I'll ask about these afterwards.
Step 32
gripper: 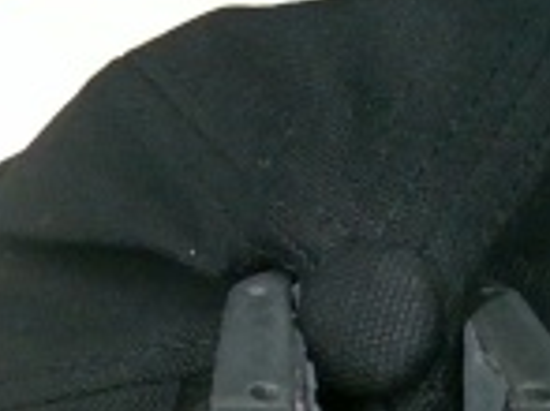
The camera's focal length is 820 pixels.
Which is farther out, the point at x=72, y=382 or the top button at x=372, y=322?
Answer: point at x=72, y=382
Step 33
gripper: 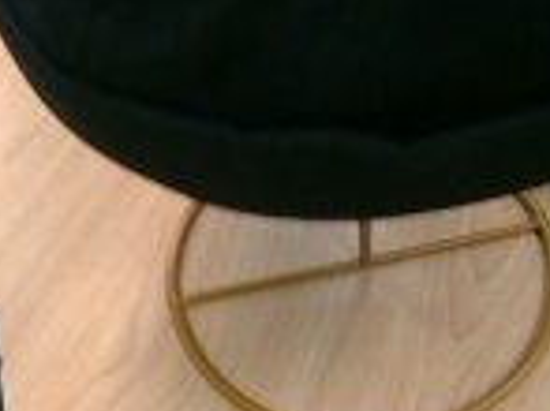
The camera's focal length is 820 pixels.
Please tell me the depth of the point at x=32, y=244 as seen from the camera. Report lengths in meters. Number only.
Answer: 0.350
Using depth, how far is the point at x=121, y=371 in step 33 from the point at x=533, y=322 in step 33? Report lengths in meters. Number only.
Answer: 0.158
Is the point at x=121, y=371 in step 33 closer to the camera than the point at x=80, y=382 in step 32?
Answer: no
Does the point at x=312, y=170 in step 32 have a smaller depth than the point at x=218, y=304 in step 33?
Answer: yes
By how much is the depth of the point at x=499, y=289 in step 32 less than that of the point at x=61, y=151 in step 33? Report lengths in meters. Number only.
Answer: 0.281
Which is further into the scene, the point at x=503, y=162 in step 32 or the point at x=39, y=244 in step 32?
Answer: point at x=39, y=244 in step 32
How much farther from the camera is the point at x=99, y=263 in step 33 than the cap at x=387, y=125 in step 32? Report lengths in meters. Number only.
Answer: 0.220
